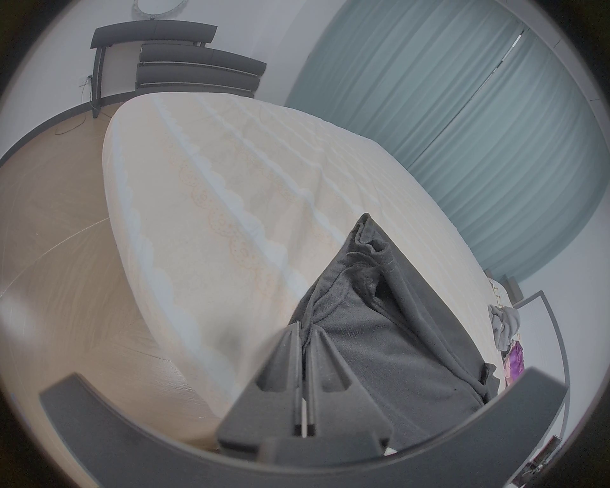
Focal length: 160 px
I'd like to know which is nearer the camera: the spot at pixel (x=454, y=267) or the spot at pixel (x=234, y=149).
The spot at pixel (x=234, y=149)
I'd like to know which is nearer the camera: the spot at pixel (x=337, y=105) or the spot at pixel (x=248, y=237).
The spot at pixel (x=248, y=237)
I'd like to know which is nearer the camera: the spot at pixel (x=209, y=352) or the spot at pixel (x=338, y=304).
The spot at pixel (x=209, y=352)
